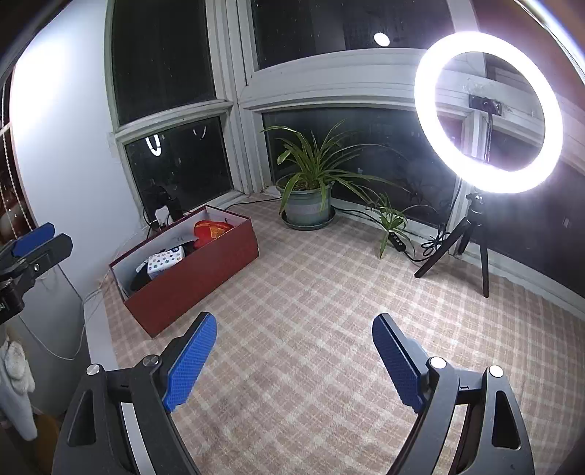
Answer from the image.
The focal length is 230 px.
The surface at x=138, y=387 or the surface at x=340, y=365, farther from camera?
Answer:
The surface at x=340, y=365
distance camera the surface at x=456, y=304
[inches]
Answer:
13.3 inches
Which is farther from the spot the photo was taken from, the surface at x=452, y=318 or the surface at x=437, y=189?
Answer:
The surface at x=437, y=189
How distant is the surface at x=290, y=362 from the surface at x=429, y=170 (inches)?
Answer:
19.7 inches
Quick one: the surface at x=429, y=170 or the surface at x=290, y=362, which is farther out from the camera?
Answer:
The surface at x=429, y=170
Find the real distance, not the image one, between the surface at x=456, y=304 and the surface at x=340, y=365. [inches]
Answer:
10.0 inches
